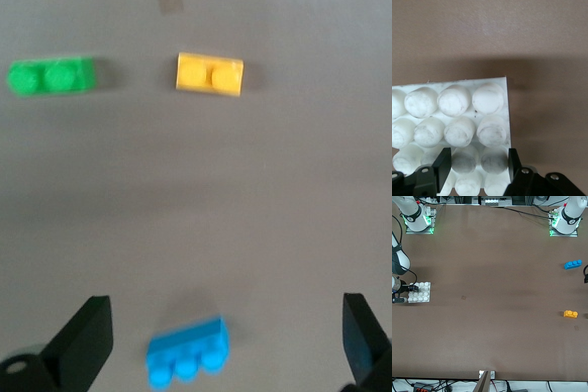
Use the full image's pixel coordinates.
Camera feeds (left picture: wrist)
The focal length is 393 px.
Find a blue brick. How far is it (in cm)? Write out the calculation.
Pixel: (189, 355)
Edge pixels: (147, 367), (229, 341)
Apparent span = sqrt((229 - 147)**2 + (367 - 341)**2) = 86 px
Physical span ~ 9.8 cm
Distance = focal length * physical span / apparent span = 393 * 9.8 / 86 = 44.8 cm
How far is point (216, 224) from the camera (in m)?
0.461
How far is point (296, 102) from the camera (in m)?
0.432
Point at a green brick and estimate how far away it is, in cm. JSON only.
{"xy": [51, 77], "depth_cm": 35.1}
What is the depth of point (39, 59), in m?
0.396
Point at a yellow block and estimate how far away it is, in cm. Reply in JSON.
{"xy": [209, 75], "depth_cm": 38.0}
